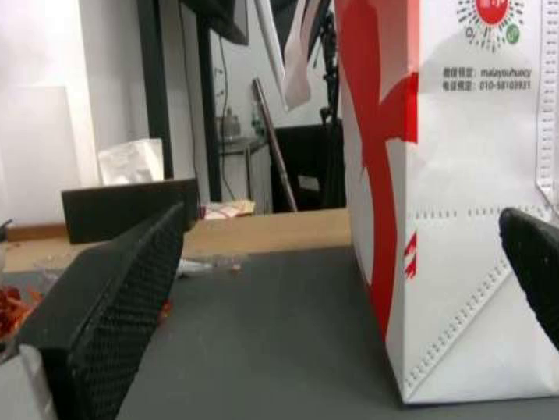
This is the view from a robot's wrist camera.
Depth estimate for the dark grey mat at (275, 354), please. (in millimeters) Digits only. 329
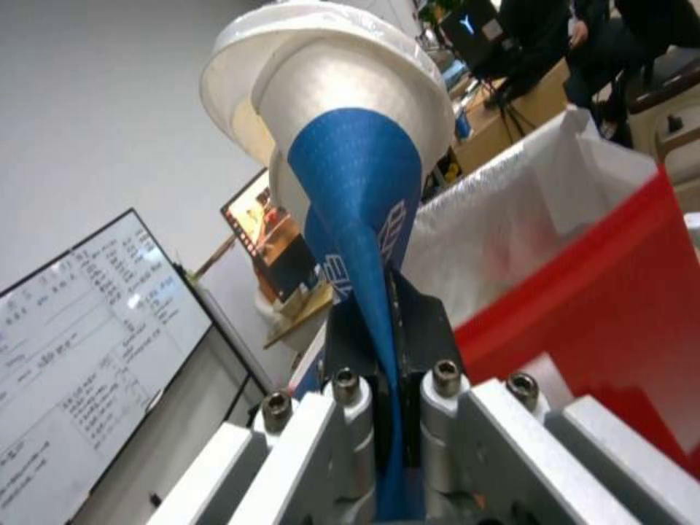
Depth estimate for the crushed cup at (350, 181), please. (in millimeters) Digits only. 116
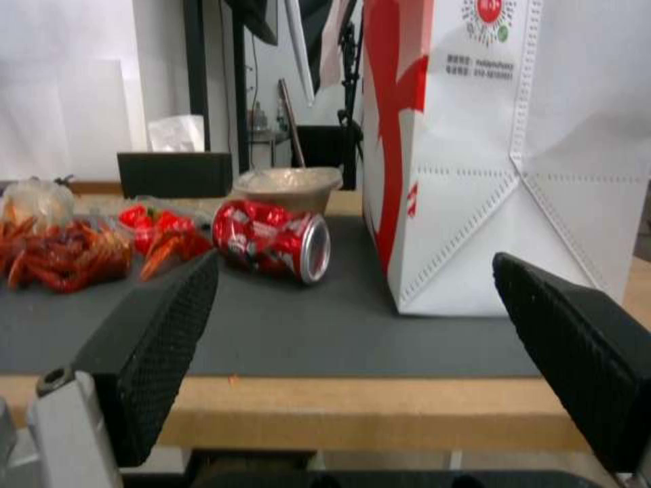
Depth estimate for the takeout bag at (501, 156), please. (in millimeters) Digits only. 257
